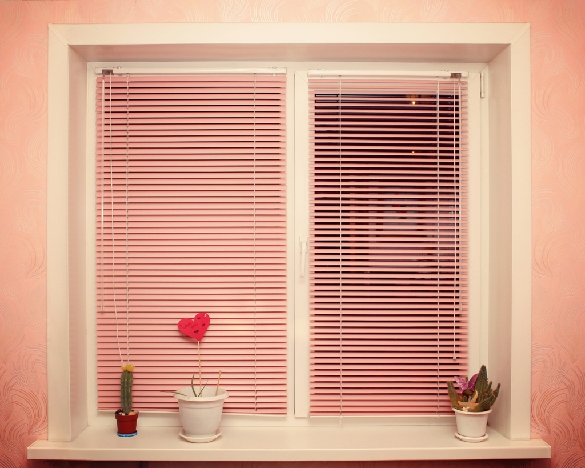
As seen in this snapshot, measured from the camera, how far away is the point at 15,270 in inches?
72.3

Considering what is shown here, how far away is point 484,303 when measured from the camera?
2.01 metres

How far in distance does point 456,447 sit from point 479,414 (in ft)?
0.48

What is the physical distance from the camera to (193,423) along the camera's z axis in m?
1.79

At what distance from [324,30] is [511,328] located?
1333mm

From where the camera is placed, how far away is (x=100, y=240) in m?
2.01

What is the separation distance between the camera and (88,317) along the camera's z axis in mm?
1991

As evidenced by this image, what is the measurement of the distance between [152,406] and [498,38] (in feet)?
6.52

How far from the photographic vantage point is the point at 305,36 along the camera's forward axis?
1.83 metres

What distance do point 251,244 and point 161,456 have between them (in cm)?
85

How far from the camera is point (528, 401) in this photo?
1.82 meters

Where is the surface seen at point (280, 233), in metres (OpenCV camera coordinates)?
(-0.05, 0.00, 1.99)

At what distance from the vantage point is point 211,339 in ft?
6.48

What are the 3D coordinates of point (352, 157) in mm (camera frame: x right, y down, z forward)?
(252, -320, 2020)

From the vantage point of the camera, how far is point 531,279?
183 cm

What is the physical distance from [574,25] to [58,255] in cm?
215

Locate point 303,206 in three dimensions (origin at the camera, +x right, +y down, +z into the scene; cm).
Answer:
(4, -12, 201)

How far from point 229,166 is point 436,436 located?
1.35m
